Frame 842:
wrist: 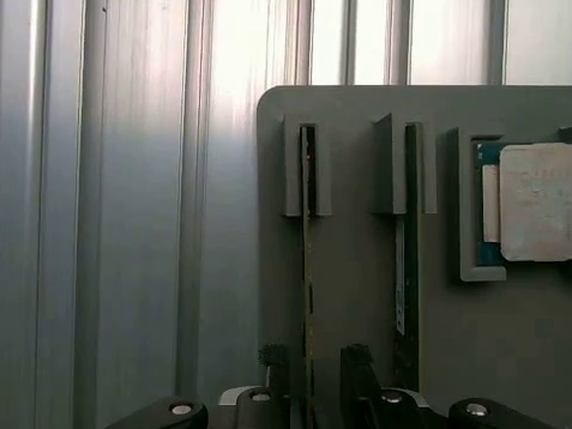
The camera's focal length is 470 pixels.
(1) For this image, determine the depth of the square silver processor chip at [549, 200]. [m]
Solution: 0.171 metres
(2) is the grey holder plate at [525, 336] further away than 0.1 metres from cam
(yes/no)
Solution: yes
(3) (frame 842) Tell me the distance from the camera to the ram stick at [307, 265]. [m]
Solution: 0.160 metres
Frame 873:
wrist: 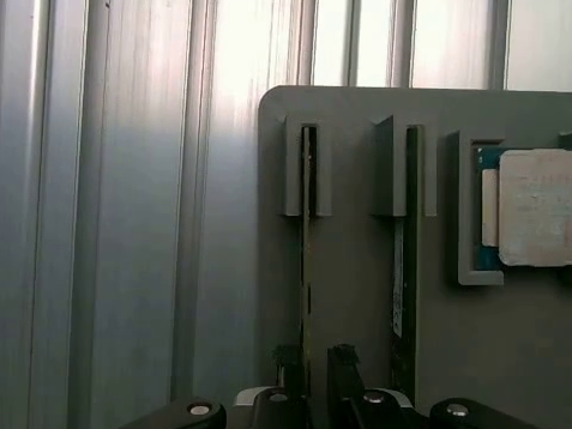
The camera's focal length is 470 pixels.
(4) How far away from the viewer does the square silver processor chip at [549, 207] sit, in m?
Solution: 0.172 metres
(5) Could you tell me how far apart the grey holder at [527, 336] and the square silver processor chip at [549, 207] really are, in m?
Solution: 0.052 metres
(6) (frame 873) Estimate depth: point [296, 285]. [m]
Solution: 0.181 metres
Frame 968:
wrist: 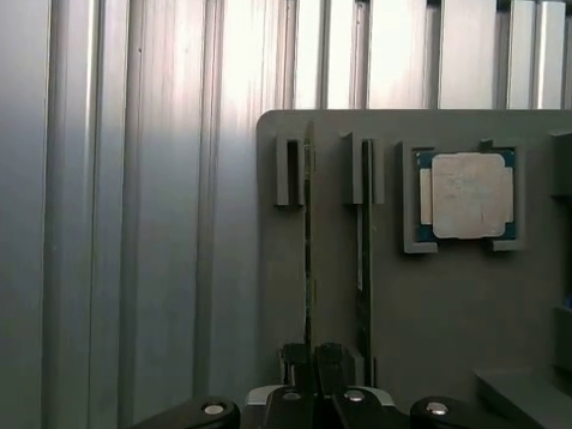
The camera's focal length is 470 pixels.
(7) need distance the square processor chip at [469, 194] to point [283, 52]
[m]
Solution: 0.122 metres
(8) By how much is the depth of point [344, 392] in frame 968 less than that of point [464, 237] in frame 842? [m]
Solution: 0.063 metres
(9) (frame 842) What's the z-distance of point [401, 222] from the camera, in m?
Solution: 0.169 metres
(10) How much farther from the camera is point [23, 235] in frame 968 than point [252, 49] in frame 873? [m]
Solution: 0.058 metres
